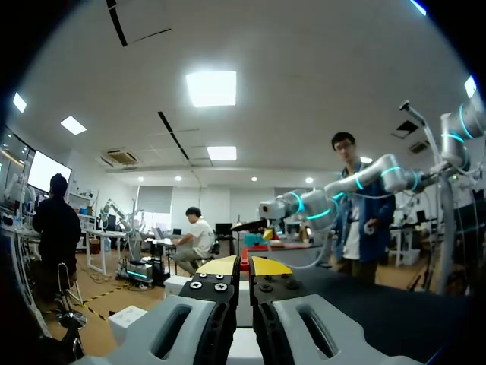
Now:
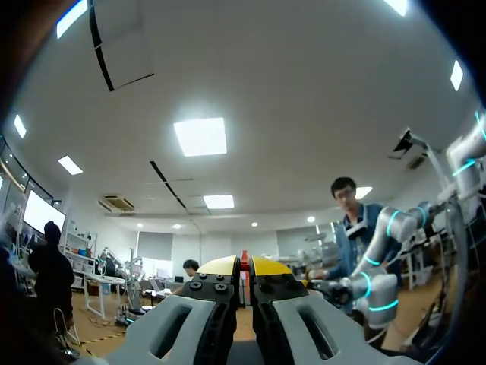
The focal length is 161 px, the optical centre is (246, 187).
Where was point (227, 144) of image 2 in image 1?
[237, 95]
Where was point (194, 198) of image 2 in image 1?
[197, 148]
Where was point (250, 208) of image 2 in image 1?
[252, 162]
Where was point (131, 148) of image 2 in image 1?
[140, 99]
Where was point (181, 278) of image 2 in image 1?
[179, 231]
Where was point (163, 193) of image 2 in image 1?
[168, 144]
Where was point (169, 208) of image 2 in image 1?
[172, 160]
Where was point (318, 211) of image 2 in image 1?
[316, 173]
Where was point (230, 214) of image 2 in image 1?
[232, 167]
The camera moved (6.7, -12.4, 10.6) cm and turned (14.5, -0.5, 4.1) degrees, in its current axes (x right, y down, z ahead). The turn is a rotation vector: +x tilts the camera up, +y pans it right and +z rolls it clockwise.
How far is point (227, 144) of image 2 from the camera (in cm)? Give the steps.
Match in image 1: (237, 95)
Lens distortion: too large to triangulate
Depth by eye: about 200.4 cm
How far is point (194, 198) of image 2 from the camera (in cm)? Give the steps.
Match in image 1: (197, 148)
Lens distortion: small
Without the rotation = (197, 148) rotated by (-14.5, 0.5, -4.1) degrees = (199, 193)
Disparity in x = 199 - 194 = 5 px, too small to triangulate
Depth by eye: about 320.5 cm
